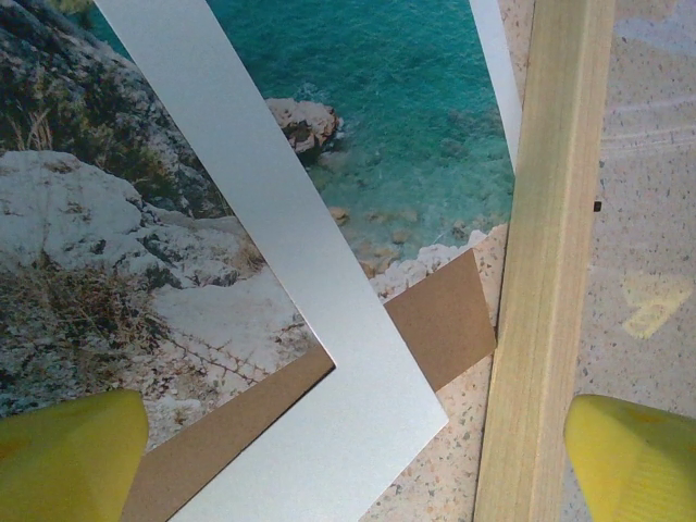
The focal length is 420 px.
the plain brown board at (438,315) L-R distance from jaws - Right by 0.03 m
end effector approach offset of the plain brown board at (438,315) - 0.07 m
